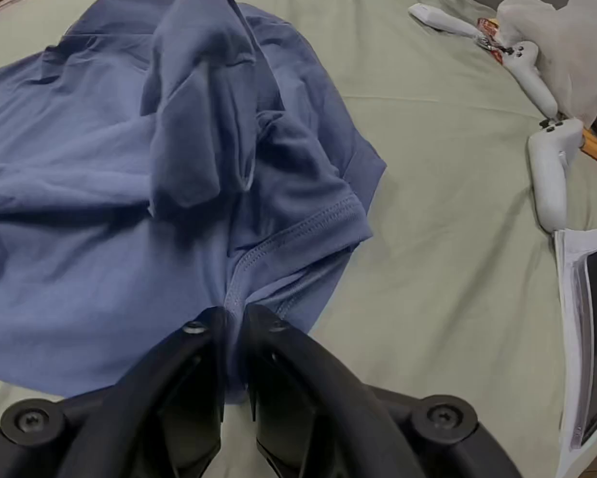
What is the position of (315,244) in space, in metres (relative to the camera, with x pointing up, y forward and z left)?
(-0.003, 0.125, -0.008)

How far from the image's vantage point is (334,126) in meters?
0.15

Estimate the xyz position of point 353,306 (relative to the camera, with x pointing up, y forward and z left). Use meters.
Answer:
(-0.031, 0.126, -0.026)

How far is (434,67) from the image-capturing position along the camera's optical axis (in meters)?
0.22

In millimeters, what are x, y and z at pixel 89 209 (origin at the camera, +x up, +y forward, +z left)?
(11, 105, 100)

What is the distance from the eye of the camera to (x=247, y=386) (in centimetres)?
9.7

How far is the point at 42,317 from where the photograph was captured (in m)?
0.09

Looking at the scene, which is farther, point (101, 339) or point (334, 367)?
point (101, 339)

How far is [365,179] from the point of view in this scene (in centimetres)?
14.6

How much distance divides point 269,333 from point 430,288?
0.300 feet

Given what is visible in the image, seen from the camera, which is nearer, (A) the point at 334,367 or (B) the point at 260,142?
(A) the point at 334,367

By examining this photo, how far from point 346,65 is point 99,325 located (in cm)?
24.6

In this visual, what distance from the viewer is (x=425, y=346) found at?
12.2 centimetres

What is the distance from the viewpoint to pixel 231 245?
12.4 cm

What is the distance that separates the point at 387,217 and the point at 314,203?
4.7 centimetres

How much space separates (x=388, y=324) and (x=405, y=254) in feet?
0.12

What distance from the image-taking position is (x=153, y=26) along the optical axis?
15.8cm

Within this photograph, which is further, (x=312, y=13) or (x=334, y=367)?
(x=312, y=13)

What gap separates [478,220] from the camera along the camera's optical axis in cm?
15.4

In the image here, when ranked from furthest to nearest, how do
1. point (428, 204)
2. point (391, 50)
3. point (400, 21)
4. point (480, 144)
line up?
point (400, 21) > point (391, 50) > point (480, 144) > point (428, 204)

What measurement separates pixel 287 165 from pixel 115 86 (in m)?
0.15

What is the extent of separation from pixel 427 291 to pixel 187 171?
0.416ft

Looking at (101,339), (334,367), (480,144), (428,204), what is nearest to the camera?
(334,367)
